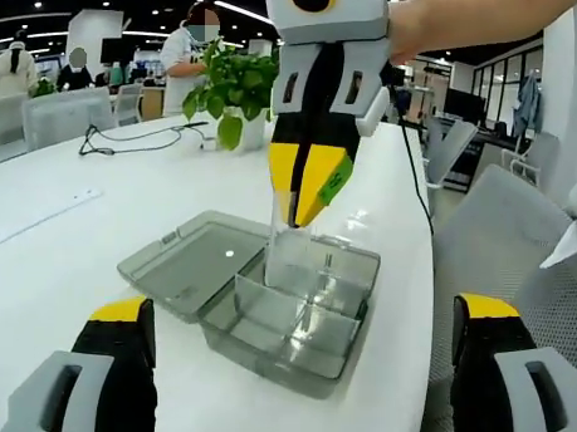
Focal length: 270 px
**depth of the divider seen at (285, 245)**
157 mm

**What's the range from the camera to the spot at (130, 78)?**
2973 mm

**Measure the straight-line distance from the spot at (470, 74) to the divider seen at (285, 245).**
6384 mm

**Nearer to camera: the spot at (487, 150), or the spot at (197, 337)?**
the spot at (197, 337)

